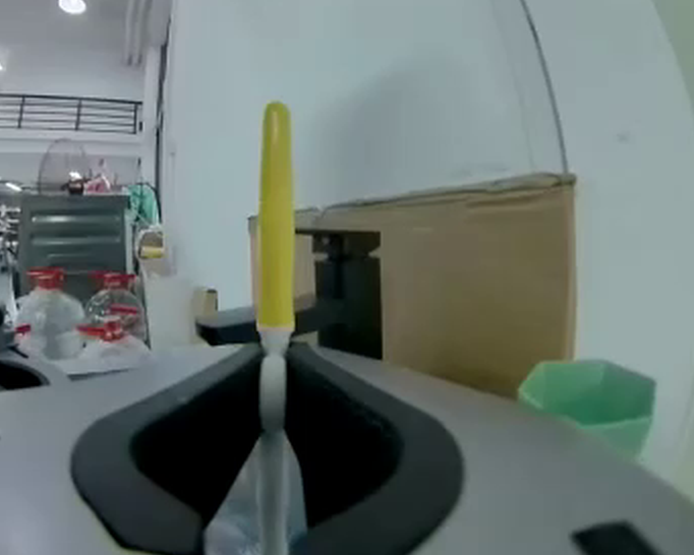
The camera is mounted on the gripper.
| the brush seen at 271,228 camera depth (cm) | 11.0 |
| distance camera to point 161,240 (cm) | 221.0 |
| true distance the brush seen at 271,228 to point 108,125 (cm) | 681.6 |
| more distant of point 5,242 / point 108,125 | point 108,125 |
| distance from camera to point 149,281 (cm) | 105.0 |
